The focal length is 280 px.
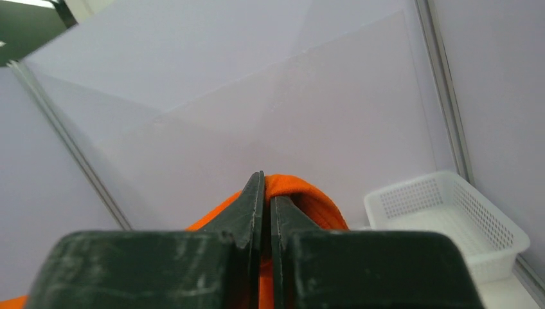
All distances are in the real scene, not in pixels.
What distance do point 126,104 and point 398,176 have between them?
0.912 metres

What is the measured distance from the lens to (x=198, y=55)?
821mm

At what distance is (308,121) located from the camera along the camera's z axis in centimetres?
83.4

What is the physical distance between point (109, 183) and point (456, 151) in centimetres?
119.7

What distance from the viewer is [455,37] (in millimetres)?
609

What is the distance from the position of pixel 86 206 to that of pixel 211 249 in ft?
3.976

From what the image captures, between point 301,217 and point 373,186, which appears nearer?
point 301,217

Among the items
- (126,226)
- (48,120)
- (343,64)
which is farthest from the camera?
(126,226)

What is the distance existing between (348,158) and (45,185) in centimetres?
99.5

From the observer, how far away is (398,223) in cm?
83.3

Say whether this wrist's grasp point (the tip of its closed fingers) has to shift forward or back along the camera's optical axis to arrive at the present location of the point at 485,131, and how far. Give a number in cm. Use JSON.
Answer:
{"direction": "forward", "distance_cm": 46.3}

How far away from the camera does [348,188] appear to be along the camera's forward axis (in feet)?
2.918

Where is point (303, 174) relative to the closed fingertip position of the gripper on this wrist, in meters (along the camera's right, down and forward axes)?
(0.096, 0.043, 0.750)

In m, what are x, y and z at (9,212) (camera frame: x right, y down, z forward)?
(-0.775, 0.167, 0.807)

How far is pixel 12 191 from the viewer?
32.66 inches

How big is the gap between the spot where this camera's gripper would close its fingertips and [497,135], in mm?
628

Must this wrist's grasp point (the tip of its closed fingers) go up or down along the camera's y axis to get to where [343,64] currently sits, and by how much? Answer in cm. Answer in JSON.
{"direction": "up", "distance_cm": 26.5}

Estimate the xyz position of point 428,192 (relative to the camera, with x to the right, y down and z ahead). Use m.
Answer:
(0.458, 0.111, 0.821)

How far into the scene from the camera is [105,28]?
847 millimetres

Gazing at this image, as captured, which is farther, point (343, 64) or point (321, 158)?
point (321, 158)

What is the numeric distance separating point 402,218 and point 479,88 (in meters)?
0.424

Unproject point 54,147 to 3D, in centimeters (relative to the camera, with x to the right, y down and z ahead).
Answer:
(-78.3, -2.8, 98.3)

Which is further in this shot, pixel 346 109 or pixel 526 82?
pixel 346 109

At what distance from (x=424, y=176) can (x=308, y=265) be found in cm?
90.6

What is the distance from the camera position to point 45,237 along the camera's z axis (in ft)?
2.856

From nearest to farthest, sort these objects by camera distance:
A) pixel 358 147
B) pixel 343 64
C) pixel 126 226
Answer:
pixel 343 64 → pixel 358 147 → pixel 126 226

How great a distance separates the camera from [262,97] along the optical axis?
0.833 metres
